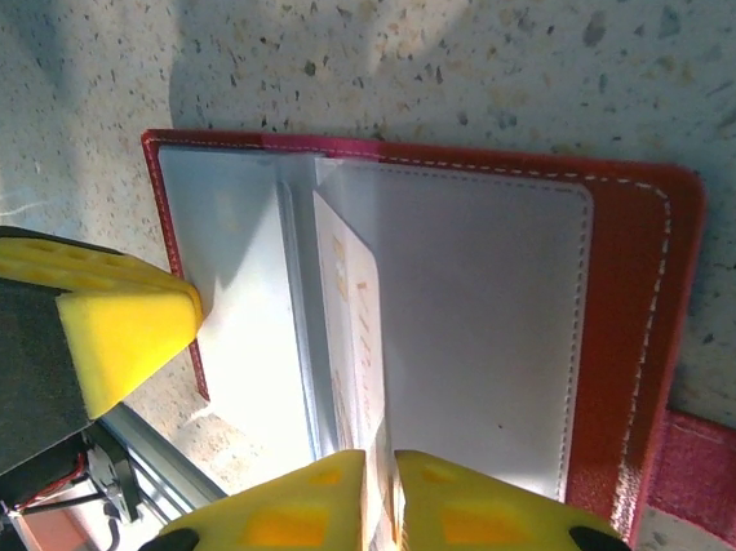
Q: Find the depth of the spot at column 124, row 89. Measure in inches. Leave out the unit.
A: 7.0
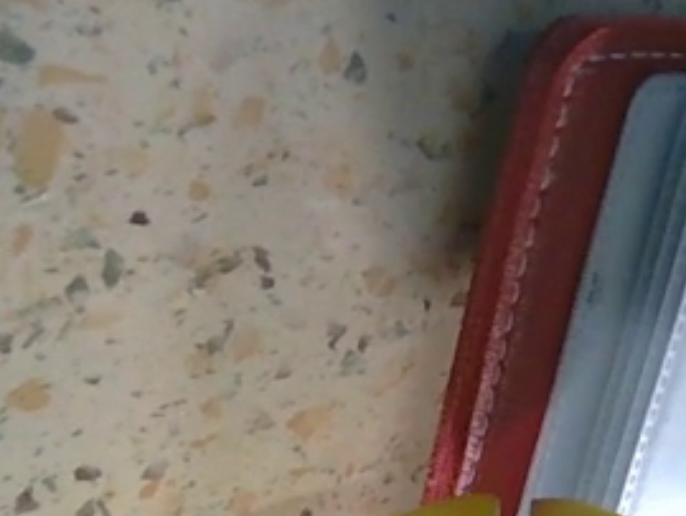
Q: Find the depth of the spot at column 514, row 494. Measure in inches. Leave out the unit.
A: 4.0
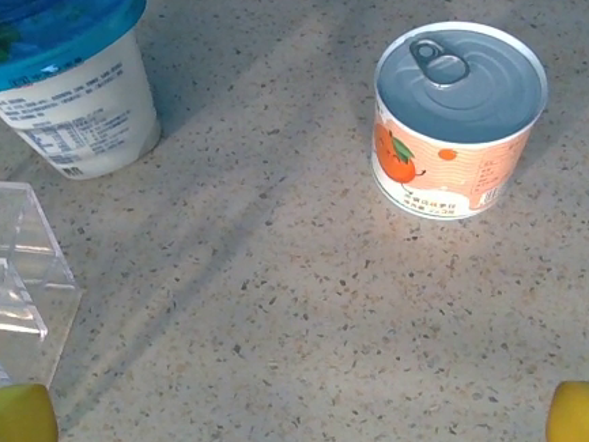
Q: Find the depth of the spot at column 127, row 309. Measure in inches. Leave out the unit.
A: 10.2
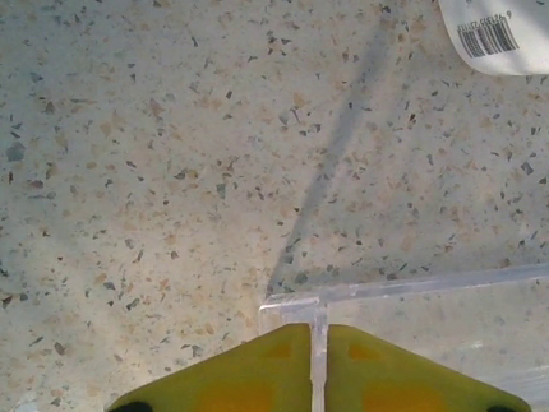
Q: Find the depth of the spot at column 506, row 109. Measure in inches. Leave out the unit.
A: 6.1
